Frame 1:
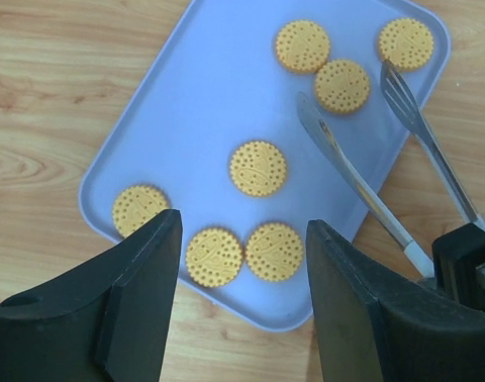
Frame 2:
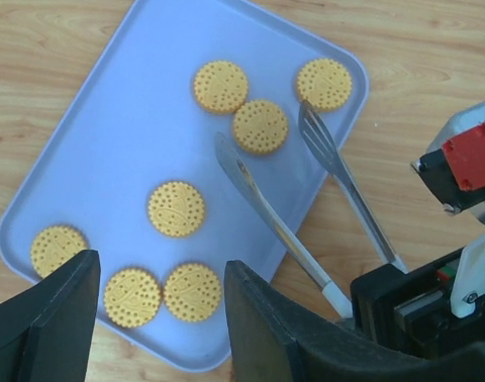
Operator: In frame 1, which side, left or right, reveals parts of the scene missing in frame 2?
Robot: left
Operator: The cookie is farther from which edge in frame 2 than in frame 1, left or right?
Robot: right
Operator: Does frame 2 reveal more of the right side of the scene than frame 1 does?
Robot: yes
